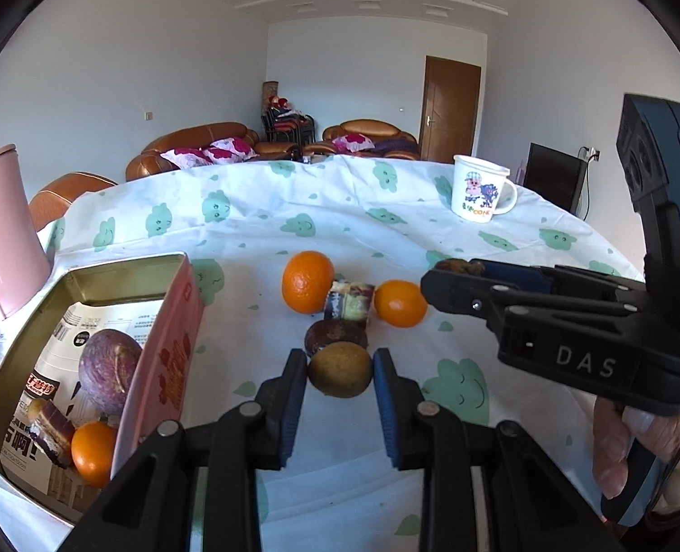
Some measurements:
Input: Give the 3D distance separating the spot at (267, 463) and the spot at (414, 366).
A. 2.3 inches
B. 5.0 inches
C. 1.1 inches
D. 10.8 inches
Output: B. 5.0 inches
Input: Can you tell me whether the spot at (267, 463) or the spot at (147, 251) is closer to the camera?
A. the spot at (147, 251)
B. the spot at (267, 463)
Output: B. the spot at (267, 463)
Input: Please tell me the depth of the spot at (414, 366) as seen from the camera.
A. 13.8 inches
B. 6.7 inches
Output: B. 6.7 inches
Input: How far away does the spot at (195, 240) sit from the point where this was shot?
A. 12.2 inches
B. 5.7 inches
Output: A. 12.2 inches
